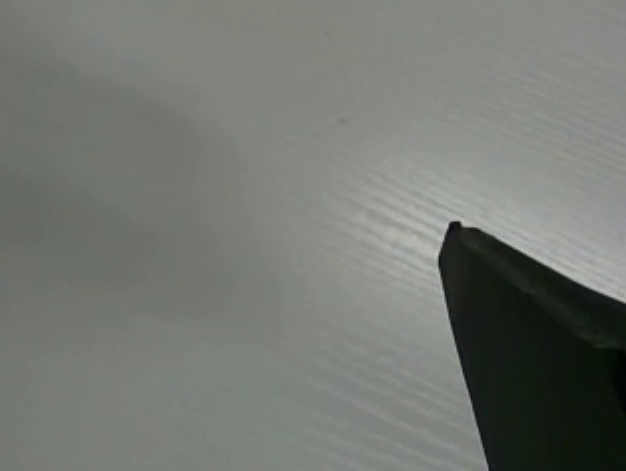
### What's the camera depth reading for pixel column 168, row 442? Answer in cm.
28.2 cm

### which one is more distant pixel column 397, row 204 or pixel column 553, row 340
pixel column 397, row 204

### Give the depth of pixel column 308, row 68 relative to the camera. Answer in cm.
27.4 cm

### What distance separates pixel column 425, row 150 from pixel column 397, row 204? Answer in cm.
2.2 cm

